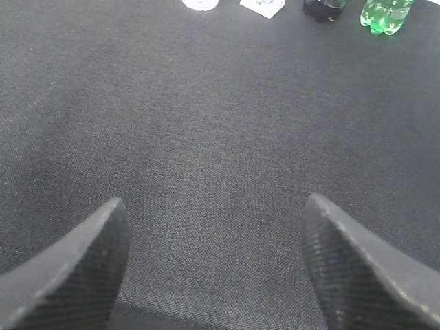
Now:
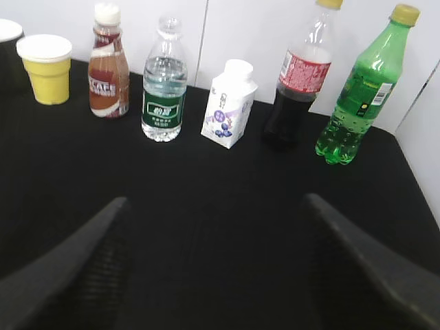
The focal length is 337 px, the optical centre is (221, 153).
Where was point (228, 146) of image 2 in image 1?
[269, 16]
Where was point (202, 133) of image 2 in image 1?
[241, 3]
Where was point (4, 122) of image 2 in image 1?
out of view
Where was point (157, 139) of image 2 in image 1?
[196, 9]
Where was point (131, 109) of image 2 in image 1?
out of view
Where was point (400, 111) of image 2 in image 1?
out of view
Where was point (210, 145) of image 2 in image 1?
[249, 15]
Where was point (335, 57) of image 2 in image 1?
out of view
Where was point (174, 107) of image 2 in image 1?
out of view
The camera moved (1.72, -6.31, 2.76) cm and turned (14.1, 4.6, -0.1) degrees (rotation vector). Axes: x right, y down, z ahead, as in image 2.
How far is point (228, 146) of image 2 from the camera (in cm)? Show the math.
Same point in image 1: (269, 16)
Lens distortion: small
Without the rotation = (269, 16) rotated by (-14.1, -4.6, 0.1) degrees = (239, 106)
Shift in y = 106 - 146 = -40 px
Pixels from centre = 106 - 153 = -47 px
Depth = (focal length * move down - pixels from centre * move ahead) / shift = (337 * (-6.31) - (-47) * 2.76) / (-40) = (-2126.47 - (-129.72)) / (-40) = -1996.75 / (-40) = 49.9 cm
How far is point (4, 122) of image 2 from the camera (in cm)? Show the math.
Same point in image 1: out of view, so can't triangulate
Depth ≈ 45.4 cm
